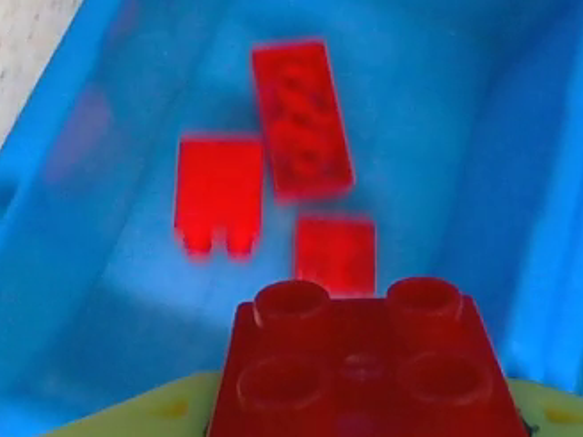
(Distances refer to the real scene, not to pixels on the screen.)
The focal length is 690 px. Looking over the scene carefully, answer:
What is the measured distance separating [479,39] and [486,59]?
10mm

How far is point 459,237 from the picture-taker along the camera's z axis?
27.0 cm

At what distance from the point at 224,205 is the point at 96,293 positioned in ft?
0.211

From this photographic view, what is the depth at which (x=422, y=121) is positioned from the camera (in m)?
0.307

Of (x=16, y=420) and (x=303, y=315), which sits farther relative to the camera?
(x=16, y=420)

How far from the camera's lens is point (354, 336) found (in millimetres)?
78

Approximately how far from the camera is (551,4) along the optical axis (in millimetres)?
250

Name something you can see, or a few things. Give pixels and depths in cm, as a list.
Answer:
- red brick [363,421]: 6.5 cm

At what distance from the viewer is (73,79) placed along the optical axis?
0.621 ft

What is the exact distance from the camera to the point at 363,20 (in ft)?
1.036

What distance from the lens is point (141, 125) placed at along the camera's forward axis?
0.847 feet

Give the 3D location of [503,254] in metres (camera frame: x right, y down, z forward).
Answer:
(0.065, 0.011, 0.207)

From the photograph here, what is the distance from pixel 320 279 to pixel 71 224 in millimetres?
94

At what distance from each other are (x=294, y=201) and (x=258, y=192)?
3.3 centimetres

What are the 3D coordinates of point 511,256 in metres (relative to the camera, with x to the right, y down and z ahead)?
(0.064, 0.011, 0.199)

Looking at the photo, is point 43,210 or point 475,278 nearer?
point 43,210

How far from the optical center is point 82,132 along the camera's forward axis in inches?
8.12

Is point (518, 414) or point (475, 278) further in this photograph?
point (475, 278)
